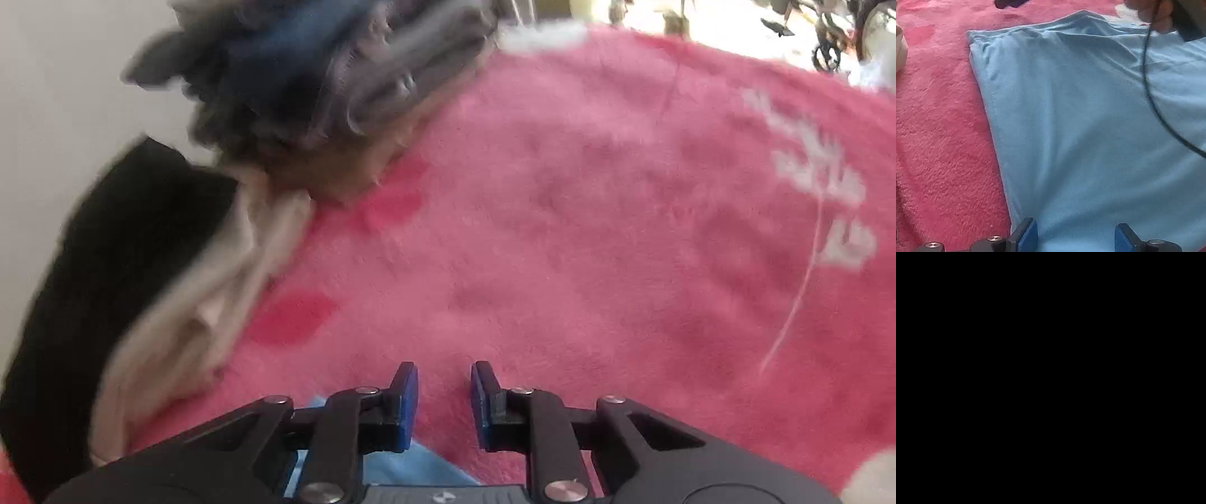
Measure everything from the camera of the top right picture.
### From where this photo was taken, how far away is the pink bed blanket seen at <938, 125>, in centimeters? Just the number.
19.7

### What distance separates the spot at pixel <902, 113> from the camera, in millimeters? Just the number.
199

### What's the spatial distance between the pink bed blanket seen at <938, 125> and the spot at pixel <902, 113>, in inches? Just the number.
1.3

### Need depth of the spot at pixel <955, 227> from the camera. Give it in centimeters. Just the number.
14.8

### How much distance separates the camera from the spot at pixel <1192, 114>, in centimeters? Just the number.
24.9

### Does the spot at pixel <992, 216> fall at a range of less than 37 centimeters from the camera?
Yep

